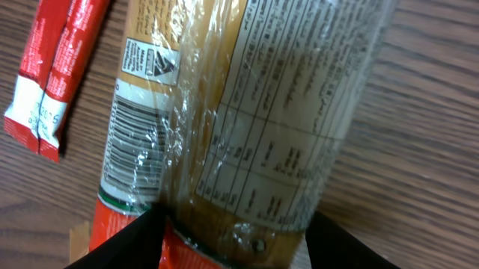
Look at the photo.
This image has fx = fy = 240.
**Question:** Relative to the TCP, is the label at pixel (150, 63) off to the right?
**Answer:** no

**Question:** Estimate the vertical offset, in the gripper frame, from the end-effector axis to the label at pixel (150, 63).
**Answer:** up: 6.0 cm

